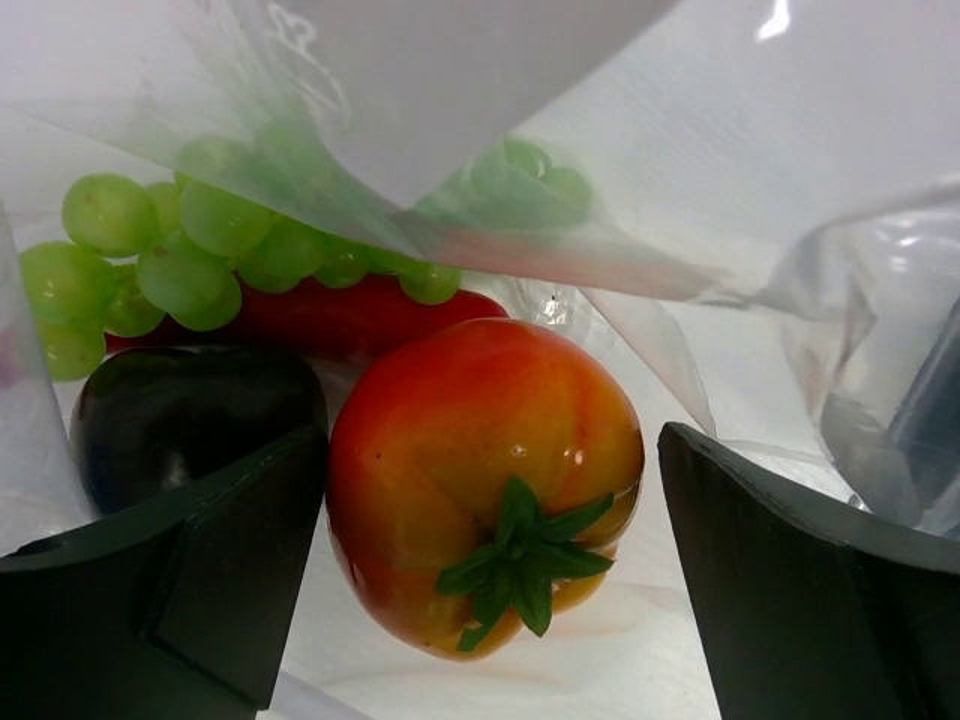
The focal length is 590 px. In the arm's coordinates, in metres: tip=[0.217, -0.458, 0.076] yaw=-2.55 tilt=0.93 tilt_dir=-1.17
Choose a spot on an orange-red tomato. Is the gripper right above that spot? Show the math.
Orange-red tomato: at (482, 404)
Going straight down, the gripper lands at: (491, 436)
Error right in the picture ≈ -0.008 m
Error up in the picture ≈ 0.009 m
Picture right, in the arm's axes = (cos(yaw), sin(yaw)) = (cos(-2.55), sin(-2.55)) = (-0.830, -0.558)
Picture up, in the arm's axes = (-sin(yaw), cos(yaw)) = (0.558, -0.830)
Move = error right × picture right + error up × picture up = -0.008 × (-0.830, -0.558) + 0.009 × (0.558, -0.830) = (0.012, -0.003) m
Goal = tip + move = (0.217, -0.458) + (0.012, -0.003) = (0.229, -0.461) m
Distance to move = √(0.012² + (-0.003)²) = 0.012 m
Lined up (within 0.02 m)? 0.012 < 0.02, so yes
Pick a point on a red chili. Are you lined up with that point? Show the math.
Red chili: at (351, 326)
Going straight down, the gripper lands at: (491, 436)
Error right in the picture ≈ -0.035 m
Error up in the picture ≈ 0.029 m
Picture right, in the arm's axes = (cos(yaw), sin(yaw)) = (cos(-2.55), sin(-2.55)) = (-0.830, -0.558)
Picture up, in the arm's axes = (-sin(yaw), cos(yaw)) = (0.558, -0.830)
Move = error right × picture right + error up × picture up = -0.035 × (-0.830, -0.558) + 0.029 × (0.558, -0.830) = (0.045, -0.005) m
Goal = tip + move = (0.217, -0.458) + (0.045, -0.005) = (0.262, -0.463) m
Distance to move = √(0.045² + (-0.005)²) = 0.045 m
Lined up (within 0.02 m)? 0.045 ≥ 0.02, so no
